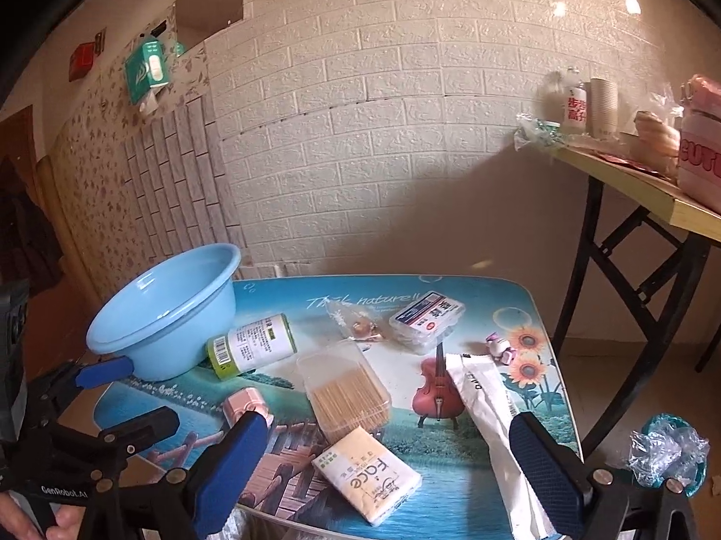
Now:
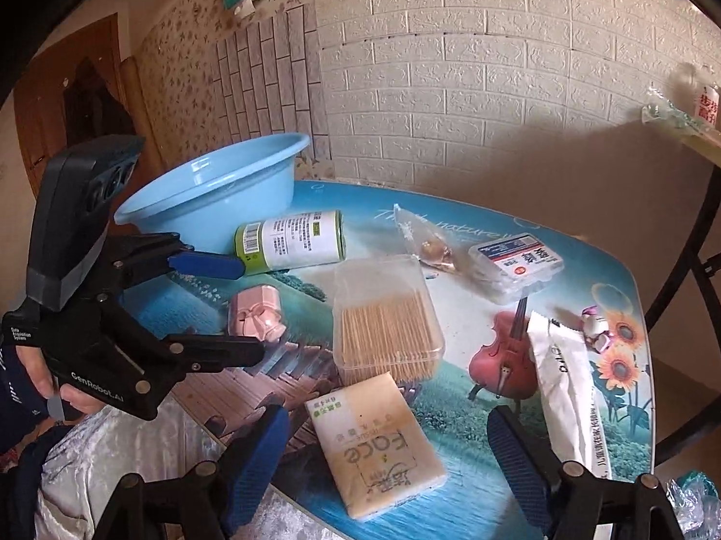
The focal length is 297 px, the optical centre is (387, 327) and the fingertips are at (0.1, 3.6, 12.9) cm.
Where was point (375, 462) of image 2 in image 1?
[371, 482]
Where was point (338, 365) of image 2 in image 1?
[323, 430]
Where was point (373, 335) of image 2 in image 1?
[339, 404]
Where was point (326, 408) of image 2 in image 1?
[327, 460]
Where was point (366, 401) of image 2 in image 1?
[351, 447]
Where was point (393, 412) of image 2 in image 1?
[372, 449]
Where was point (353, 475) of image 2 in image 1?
[361, 495]
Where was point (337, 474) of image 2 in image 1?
[351, 497]
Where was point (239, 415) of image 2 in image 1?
[262, 487]
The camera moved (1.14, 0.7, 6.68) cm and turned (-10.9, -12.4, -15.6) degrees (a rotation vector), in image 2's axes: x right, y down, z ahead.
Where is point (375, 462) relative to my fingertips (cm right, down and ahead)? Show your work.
Same point in image 1: (371, 482)
Lens distortion: too large to triangulate
Estimated depth ≈ 11.3 cm
Right of the camera ≈ -0.5 cm
Down from the camera ≈ 5.5 cm
Offset = (right, down, depth) − fingertips = (-0.5, 5.5, 11.3) − (0.1, 3.6, 12.9) = (-0.6, 1.9, -1.6) cm
Would the fingertips close on that exact spot? maybe
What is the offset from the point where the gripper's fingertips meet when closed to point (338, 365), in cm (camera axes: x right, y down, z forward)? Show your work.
Same point in image 1: (323, 430)
Lens distortion: too large to triangulate
Estimated depth ≈ 15.4 cm
Right of the camera = (x − centre x) × depth ÷ focal length = (338 − 387) × 15.4 ÷ 297 = -2.5 cm
Down from the camera = (y − centre y) × depth ÷ focal length = (365 − 327) × 15.4 ÷ 297 = 2.0 cm
Offset = (right, down, depth) − fingertips = (-2.5, 2.0, 15.4) − (0.1, 3.6, 12.9) = (-2.6, -1.6, 2.5) cm
Would the fingertips close on that exact spot? no
